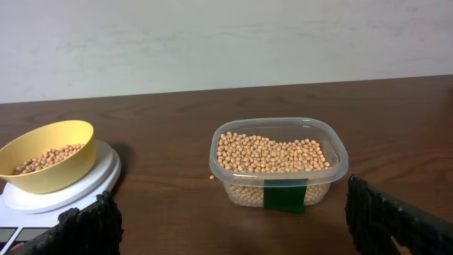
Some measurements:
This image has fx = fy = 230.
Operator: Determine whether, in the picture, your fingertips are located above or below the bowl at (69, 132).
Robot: Below
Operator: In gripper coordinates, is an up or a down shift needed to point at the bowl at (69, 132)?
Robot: Down
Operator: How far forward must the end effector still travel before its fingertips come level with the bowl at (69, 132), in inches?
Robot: 9.7 inches
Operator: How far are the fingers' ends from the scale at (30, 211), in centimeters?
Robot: 31.7 centimeters
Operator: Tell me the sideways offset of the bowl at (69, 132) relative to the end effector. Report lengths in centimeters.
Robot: Left 24.3 centimeters
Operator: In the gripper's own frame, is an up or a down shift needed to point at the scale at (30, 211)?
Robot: Down
